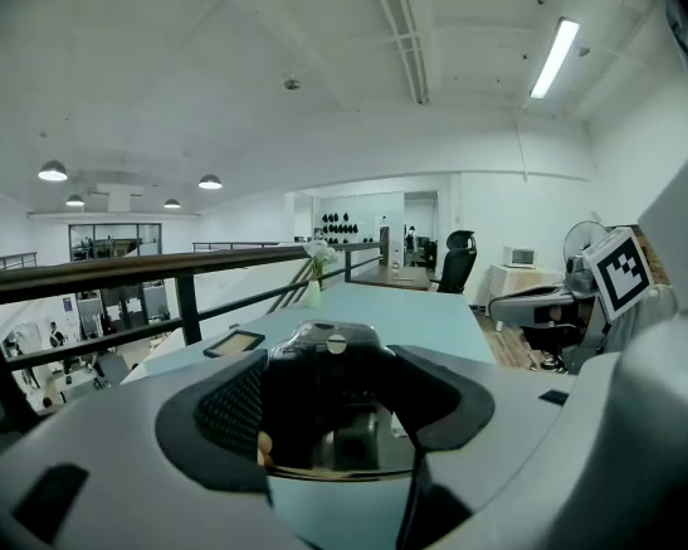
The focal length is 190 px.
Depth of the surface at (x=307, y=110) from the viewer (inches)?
It's roughly 103.7 in from the lens.

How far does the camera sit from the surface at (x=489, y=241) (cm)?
It's about 244.1 cm away.

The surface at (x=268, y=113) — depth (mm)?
It's about 2526 mm away.

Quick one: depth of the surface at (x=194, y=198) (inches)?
Looks like 177.8 in.

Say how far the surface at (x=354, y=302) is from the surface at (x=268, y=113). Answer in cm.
The distance is about 364.8 cm.

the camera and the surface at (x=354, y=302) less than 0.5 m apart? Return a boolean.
false

